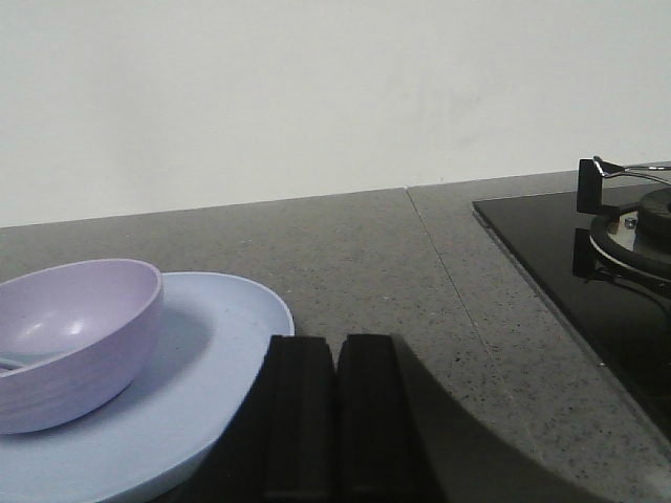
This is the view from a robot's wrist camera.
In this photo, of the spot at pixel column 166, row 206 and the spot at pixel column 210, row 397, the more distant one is the spot at pixel column 166, row 206.
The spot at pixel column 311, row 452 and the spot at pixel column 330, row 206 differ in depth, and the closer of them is the spot at pixel column 311, row 452.
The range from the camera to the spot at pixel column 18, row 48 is 0.605 m.
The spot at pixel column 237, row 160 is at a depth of 0.651 m.
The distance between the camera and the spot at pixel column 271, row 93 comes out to 0.623 m.
